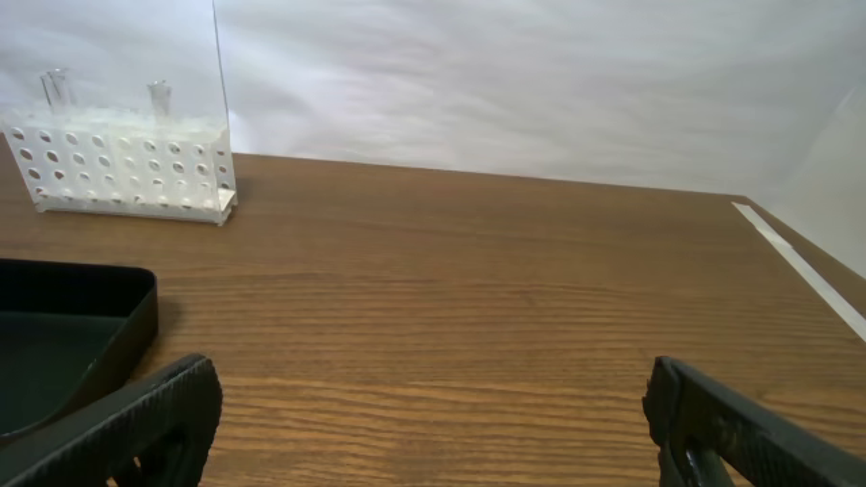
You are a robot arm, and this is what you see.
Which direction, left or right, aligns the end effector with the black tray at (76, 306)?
Relative to my fingers, the black tray at (76, 306) is on my left.

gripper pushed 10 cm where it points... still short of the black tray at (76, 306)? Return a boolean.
True

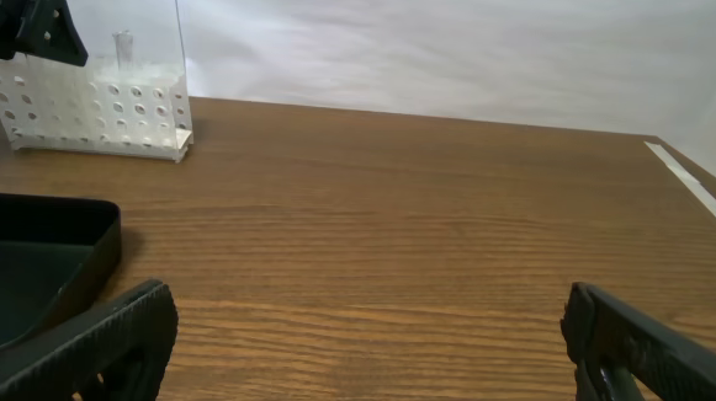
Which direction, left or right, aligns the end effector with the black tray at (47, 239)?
Relative to my fingers, the black tray at (47, 239) is on my left.

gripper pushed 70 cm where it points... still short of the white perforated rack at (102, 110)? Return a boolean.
False

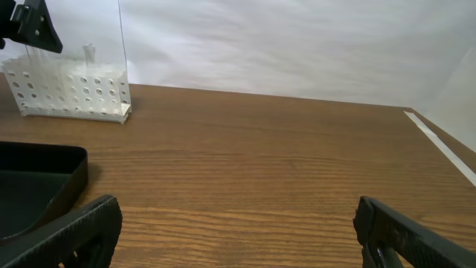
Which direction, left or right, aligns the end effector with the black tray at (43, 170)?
Relative to my fingers, the black tray at (43, 170) is on my left.

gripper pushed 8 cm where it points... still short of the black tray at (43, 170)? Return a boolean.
True

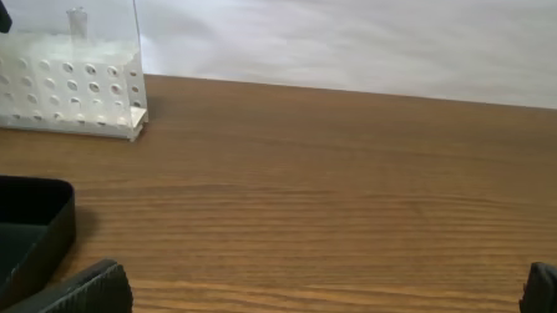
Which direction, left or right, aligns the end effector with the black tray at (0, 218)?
Relative to my fingers, the black tray at (0, 218) is on my left.

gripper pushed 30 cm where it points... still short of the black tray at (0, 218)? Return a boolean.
False

